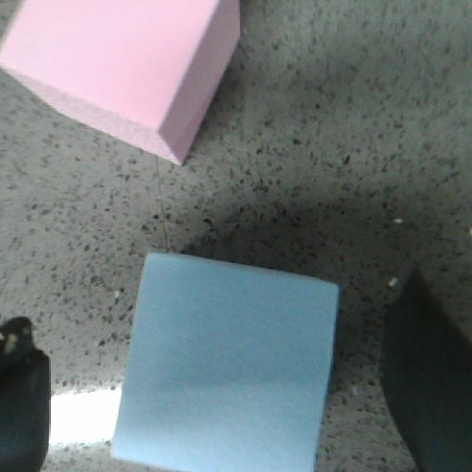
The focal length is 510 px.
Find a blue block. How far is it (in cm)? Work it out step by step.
Location: (228, 370)
Edge pixels: (129, 354), (327, 388)
Span in pixels = √((327 - 129)² + (388 - 354)²) = 201 px
Actual span ≈ 5.7 cm
Depth = focal length · actual span / span in pixels = 510 · 5.7 / 201 = 14.5 cm
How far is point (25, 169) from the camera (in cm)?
22.6
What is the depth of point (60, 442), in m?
0.211
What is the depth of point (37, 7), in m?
0.168
